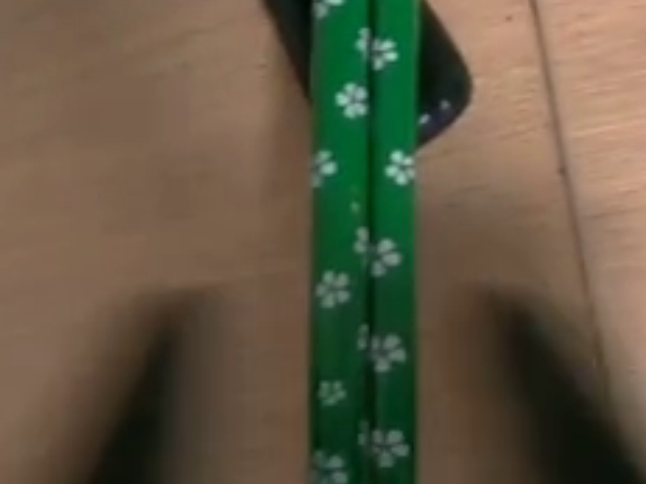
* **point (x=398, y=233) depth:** 13cm.
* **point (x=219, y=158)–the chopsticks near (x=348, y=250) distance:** 4cm.
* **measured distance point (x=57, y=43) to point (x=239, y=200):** 4cm.
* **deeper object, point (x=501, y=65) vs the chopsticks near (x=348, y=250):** Point (x=501, y=65).
